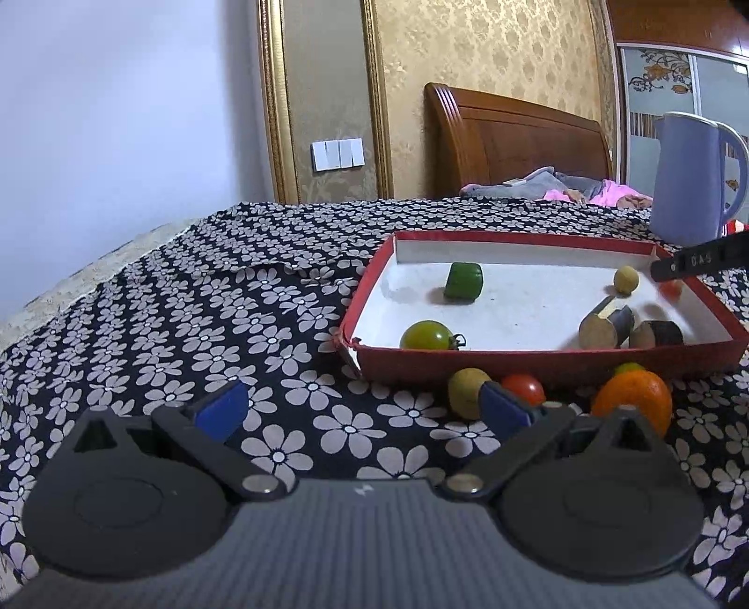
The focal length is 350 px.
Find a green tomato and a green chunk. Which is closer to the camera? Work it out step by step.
Green tomato: at (429, 335), depth ≈ 20.1 cm
Green chunk: at (463, 279), depth ≈ 27.8 cm
Depths: 20.1 < 27.8
Closer to the camera: green tomato
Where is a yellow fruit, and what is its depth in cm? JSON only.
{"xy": [465, 391], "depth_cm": 17.1}
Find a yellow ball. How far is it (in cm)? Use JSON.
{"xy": [626, 279], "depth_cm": 25.7}
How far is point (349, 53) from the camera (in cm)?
90.4
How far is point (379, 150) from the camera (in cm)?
107.5
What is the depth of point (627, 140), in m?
2.405
